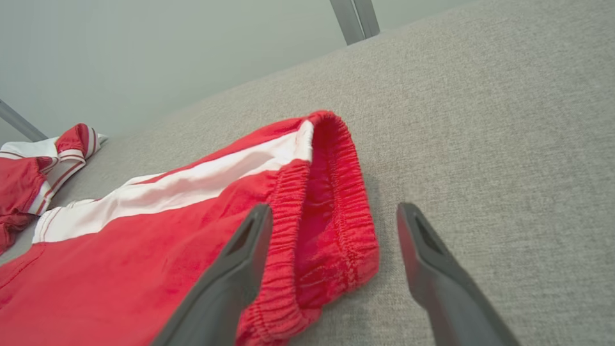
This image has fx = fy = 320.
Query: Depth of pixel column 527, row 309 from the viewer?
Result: Pixel column 527, row 309 sits about 0.110 metres away.
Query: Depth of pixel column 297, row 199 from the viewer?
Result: Pixel column 297, row 199 sits about 0.139 metres away.
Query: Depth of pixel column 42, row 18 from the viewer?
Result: Pixel column 42, row 18 sits about 0.682 metres away.
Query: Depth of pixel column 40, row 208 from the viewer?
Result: Pixel column 40, row 208 sits about 0.375 metres away.
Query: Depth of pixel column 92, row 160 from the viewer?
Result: Pixel column 92, row 160 sits about 0.449 metres away.
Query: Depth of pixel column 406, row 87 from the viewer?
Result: Pixel column 406, row 87 sits about 0.230 metres away.
